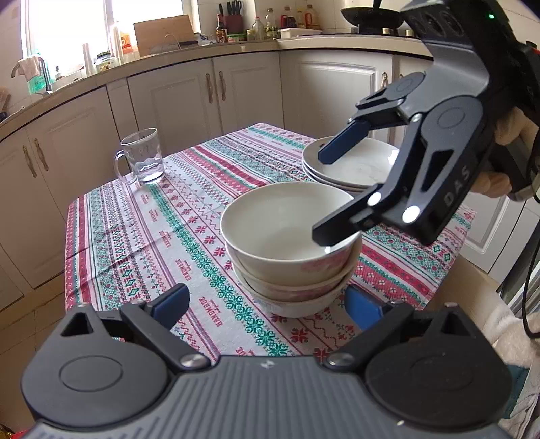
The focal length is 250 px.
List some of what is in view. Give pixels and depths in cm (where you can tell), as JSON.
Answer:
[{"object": "patterned tablecloth", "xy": [142, 236], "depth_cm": 33.1}, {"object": "glass mug", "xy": [142, 157]}]

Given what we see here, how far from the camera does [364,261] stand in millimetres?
259

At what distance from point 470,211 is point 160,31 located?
1.56 metres

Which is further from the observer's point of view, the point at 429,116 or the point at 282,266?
the point at 282,266

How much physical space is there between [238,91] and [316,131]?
0.42 m

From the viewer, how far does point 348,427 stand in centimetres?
3.4

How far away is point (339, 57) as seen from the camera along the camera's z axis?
0.81m

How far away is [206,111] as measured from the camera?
101.4cm

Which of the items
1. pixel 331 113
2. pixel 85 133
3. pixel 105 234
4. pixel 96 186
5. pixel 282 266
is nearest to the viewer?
pixel 282 266

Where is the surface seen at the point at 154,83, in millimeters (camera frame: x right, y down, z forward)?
(-451, -571, 807)

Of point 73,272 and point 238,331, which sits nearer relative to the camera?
point 238,331

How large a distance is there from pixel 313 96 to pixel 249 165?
785mm

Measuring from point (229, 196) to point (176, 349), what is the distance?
1.096 ft

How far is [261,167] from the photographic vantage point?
459 millimetres

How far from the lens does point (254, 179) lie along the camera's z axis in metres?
0.42

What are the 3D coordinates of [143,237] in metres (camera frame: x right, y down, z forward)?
(-0.177, 0.014, 0.331)

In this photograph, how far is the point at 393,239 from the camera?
28.1 centimetres

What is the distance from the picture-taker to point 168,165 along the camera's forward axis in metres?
0.52
